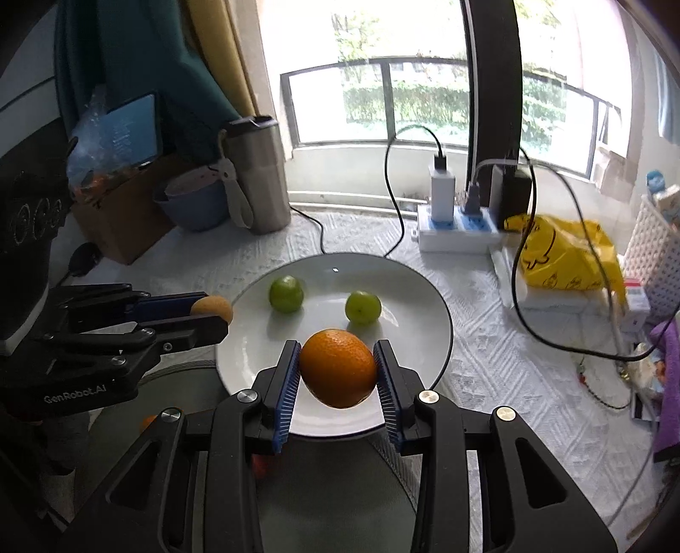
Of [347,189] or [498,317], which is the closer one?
[498,317]

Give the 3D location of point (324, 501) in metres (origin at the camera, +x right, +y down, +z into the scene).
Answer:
(-0.007, 0.133, 0.114)

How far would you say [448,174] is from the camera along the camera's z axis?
0.835 ft

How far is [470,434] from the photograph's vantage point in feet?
0.20

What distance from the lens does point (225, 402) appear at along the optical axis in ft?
0.24

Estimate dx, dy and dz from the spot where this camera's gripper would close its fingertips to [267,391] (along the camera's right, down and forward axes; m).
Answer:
(-0.025, 0.002, -0.048)

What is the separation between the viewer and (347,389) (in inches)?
3.84

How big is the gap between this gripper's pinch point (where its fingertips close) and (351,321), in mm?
78

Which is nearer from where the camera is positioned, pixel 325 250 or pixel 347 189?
pixel 325 250

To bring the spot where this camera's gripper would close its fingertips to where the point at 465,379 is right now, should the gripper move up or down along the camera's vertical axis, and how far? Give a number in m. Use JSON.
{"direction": "down", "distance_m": 0.038}

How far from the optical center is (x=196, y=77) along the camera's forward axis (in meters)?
0.24

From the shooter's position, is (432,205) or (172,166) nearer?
(432,205)

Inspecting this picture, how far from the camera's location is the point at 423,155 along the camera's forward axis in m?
1.48

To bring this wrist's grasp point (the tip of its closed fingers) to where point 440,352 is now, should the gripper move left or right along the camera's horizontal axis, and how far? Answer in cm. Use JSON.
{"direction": "right", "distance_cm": 6.8}

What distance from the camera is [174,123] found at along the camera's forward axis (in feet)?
1.34

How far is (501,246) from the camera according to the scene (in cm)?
24.8

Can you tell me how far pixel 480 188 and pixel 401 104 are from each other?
154.1 centimetres

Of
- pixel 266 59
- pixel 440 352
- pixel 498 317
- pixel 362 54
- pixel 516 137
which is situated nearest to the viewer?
pixel 440 352

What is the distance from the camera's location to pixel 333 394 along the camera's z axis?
0.323 ft

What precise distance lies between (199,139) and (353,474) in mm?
614

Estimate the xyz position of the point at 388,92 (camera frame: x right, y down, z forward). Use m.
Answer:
(0.342, -1.206, 1.373)

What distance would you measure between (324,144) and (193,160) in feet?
5.04

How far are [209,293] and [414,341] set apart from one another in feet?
0.75

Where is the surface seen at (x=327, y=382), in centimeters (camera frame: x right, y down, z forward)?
(-0.3, 4.2, 9.9)

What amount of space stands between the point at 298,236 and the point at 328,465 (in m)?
0.28

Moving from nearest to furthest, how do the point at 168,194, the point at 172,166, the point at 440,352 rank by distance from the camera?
1. the point at 440,352
2. the point at 168,194
3. the point at 172,166

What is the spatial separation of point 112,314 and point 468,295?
0.963ft
